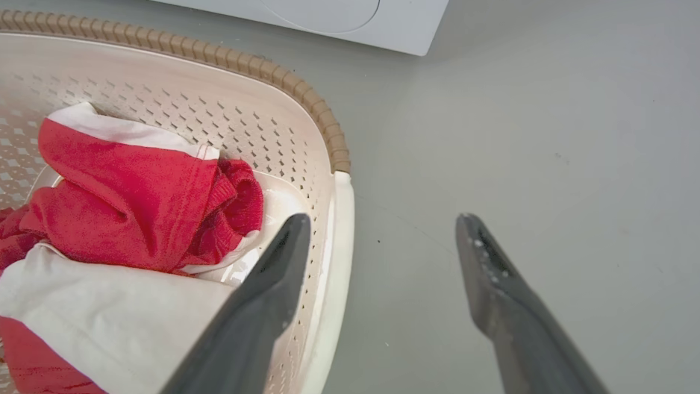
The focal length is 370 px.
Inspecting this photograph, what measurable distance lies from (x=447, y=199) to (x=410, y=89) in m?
0.12

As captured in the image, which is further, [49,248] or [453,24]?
[453,24]

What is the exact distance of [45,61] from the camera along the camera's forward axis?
0.27 meters

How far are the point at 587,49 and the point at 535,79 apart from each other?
8.1cm

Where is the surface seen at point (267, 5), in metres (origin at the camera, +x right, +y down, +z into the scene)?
(-0.078, -0.182, 0.359)

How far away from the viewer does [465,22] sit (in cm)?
41.3

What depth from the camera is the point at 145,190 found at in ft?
0.98

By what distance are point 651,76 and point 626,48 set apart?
0.143ft

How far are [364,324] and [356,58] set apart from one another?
26.9 cm

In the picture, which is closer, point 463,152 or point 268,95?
point 268,95

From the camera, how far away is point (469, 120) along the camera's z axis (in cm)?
37.9

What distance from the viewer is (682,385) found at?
0.968 feet

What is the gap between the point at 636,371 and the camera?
0.983 ft

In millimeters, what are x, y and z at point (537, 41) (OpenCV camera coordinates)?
(212, -177, 408)

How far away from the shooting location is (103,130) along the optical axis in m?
0.32

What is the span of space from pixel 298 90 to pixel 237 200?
0.14 m

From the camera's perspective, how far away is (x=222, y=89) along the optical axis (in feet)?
0.81

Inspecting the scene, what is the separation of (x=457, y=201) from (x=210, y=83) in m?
0.23

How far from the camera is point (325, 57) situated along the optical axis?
15.49 inches

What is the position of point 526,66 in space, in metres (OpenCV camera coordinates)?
(0.194, -0.144, 0.398)
